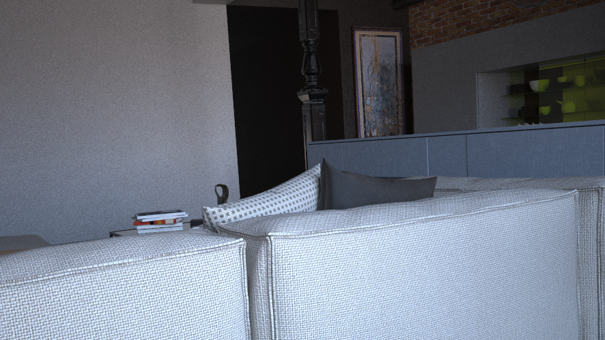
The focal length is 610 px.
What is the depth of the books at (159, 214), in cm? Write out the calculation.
Opposite edges: (132, 218), (186, 212)
Real span ~ 30.5 cm
Span in pixels = sqrt((186 - 132)**2 + (218 - 212)**2) = 54 px
Distance = focal length * real span / span in pixels = 610 * 30.5 / 54 = 344.5 cm
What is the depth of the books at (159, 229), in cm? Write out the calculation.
Opposite edges: (137, 230), (183, 227)
Real span ~ 26.0 cm
Span in pixels = sqrt((183 - 137)**2 + (230 - 227)**2) = 46 px
Distance = focal length * real span / span in pixels = 610 * 26.0 / 46 = 344.8 cm
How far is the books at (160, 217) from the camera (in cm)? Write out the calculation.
Opposite edges: (132, 218), (188, 215)
Real span ~ 31.2 cm
Span in pixels = sqrt((188 - 132)**2 + (218 - 215)**2) = 56 px
Distance = focal length * real span / span in pixels = 610 * 31.2 / 56 = 339.9 cm
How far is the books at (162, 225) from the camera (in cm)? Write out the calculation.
Opposite edges: (134, 226), (183, 222)
Real span ~ 27.6 cm
Span in pixels = sqrt((183 - 134)**2 + (226 - 222)**2) = 49 px
Distance = focal length * real span / span in pixels = 610 * 27.6 / 49 = 343.6 cm
